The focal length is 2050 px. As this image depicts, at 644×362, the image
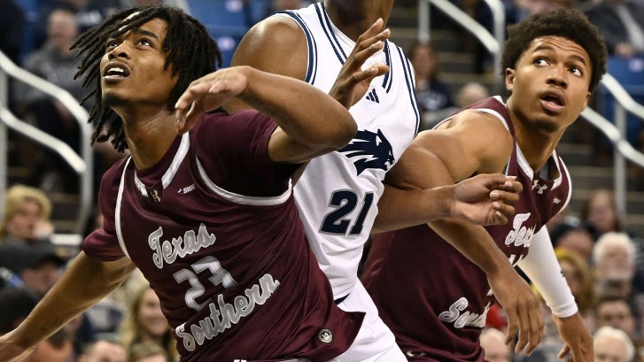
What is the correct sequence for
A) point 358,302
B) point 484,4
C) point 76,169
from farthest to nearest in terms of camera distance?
point 484,4 → point 76,169 → point 358,302

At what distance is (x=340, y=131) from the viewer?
5.40 metres

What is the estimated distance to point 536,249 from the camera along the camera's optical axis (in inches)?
327

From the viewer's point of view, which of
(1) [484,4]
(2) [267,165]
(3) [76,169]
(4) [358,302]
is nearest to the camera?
(2) [267,165]

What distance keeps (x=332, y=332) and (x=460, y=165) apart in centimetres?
99

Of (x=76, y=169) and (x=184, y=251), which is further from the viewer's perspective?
(x=76, y=169)

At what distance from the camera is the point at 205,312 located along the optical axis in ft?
20.0

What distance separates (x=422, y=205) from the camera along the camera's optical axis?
6.66m

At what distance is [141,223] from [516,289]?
125 cm

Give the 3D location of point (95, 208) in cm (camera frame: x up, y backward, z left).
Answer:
(-19, -1388, 153)

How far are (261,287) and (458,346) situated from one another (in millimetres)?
1674

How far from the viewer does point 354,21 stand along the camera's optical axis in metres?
6.98

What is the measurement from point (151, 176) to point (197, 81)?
1.03 meters

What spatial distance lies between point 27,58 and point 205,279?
412 inches

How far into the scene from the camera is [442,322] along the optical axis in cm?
749

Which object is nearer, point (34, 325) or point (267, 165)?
point (267, 165)

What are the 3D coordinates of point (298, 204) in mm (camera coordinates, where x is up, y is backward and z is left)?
(-75, -6706, 75)

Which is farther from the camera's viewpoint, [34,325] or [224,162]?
[34,325]

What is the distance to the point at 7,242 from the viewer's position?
13.1m

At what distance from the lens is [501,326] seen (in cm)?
1236

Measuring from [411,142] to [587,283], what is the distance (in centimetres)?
668

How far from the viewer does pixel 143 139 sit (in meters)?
6.11

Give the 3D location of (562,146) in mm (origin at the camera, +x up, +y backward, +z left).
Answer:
(340, -20193, -2371)
